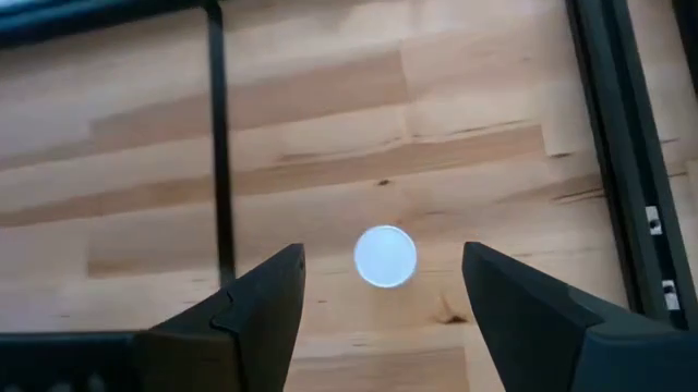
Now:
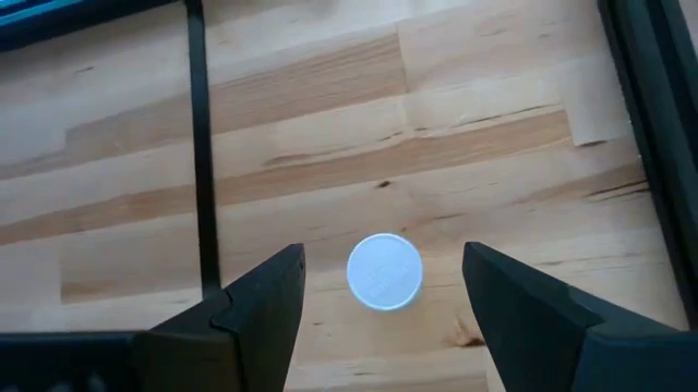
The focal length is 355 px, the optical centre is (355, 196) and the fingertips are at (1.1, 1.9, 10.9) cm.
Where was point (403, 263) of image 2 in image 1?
[400, 250]
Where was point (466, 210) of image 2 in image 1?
[454, 208]
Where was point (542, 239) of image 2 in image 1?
[517, 234]
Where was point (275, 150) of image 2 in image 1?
[287, 148]
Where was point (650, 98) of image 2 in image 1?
[608, 120]
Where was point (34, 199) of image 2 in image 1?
[59, 184]
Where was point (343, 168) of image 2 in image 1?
[348, 167]
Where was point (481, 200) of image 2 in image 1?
[467, 200]
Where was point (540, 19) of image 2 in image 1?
[523, 44]
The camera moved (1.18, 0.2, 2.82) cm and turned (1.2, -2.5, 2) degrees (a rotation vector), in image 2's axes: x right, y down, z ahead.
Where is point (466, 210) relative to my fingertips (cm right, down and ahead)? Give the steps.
Same point in image 1: (454, 208)
Lens distortion: small
Without the rotation = (454, 208) rotated by (-1.2, 2.5, -2) degrees = (471, 212)
Parallax in x = 471 − 466 = 5 px, too small to triangulate
Estimated depth ≈ 18.6 cm
Right of the camera = (x − centre x) × depth / focal length = (466 − 355) × 18.6 / 355 = 5.8 cm
Down from the camera = (y − centre y) × depth / focal length = (210 − 196) × 18.6 / 355 = 0.7 cm
Offset = (right, down, depth) − fingertips = (5.8, 0.7, 18.6) − (1.1, 1.9, 10.9) = (4.7, -1.2, 7.7) cm
Between the fingers? no
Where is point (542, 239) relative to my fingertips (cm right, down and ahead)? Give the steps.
Same point in image 1: (517, 234)
Lens distortion: small
Without the rotation = (517, 234) rotated by (-1.2, 2.5, -2) degrees = (538, 236)
Parallax in x = 538 − 542 = -4 px, too small to triangulate
Estimated depth ≈ 17.7 cm
Right of the camera = (x − centre x) × depth / focal length = (542 − 355) × 17.7 / 355 = 9.3 cm
Down from the camera = (y − centre y) × depth / focal length = (239 − 196) × 17.7 / 355 = 2.1 cm
Offset = (right, down, depth) − fingertips = (9.3, 2.1, 17.7) − (1.1, 1.9, 10.9) = (8.2, 0.2, 6.8) cm
Between the fingers? no
